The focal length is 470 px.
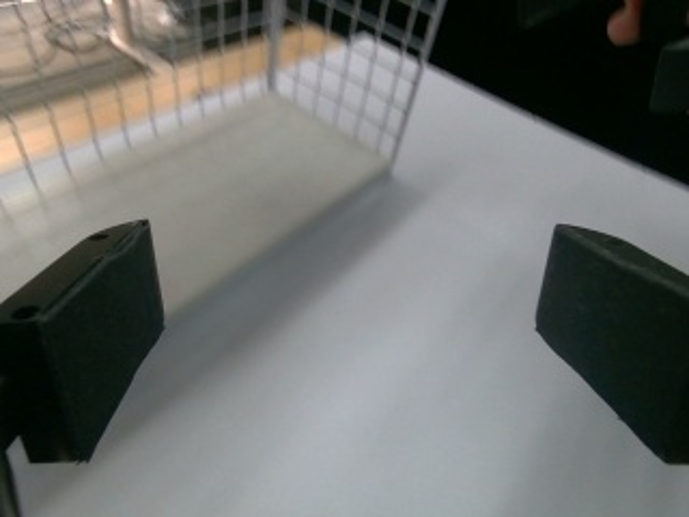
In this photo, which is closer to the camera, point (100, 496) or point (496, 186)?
point (100, 496)

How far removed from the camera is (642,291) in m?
0.080

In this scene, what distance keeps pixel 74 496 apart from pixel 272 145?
0.956ft

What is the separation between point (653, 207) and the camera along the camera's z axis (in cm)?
46.3

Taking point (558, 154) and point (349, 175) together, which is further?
point (558, 154)

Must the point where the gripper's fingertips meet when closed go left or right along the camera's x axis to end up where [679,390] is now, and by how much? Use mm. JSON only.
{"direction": "right", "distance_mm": 48}

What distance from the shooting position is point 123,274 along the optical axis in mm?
85

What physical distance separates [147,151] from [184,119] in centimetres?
7.0

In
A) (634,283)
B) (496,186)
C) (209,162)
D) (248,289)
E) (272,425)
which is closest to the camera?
(634,283)

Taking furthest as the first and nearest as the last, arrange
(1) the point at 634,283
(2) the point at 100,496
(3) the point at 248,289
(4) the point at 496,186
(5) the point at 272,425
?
1. (4) the point at 496,186
2. (3) the point at 248,289
3. (5) the point at 272,425
4. (2) the point at 100,496
5. (1) the point at 634,283

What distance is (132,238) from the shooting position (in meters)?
0.089

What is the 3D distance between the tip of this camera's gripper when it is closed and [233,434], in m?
0.172

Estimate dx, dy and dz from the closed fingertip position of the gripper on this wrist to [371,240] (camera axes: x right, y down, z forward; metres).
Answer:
(0.017, -0.016, 0.254)

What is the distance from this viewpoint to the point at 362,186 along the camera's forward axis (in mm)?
393

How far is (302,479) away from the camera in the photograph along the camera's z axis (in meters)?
0.236

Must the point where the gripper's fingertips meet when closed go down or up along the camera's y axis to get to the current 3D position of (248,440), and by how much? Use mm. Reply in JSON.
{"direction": "down", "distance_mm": 94}

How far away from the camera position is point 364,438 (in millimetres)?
257

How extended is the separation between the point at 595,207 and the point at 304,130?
0.280 metres

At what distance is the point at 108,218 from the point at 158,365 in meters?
0.114

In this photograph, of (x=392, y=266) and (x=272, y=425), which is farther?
(x=392, y=266)

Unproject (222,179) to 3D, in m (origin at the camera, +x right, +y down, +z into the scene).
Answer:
(-0.095, -0.061, 0.360)

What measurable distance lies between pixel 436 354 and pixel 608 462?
111 millimetres

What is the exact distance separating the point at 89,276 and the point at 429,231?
0.330 m

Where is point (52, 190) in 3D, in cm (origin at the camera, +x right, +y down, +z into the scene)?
(-20.7, -4.8, 31.8)

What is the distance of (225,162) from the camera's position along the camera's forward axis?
0.374m

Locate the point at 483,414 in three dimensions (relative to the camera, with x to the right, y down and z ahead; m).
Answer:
(0.082, 0.092, 0.280)

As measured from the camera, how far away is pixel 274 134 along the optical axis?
0.413 meters
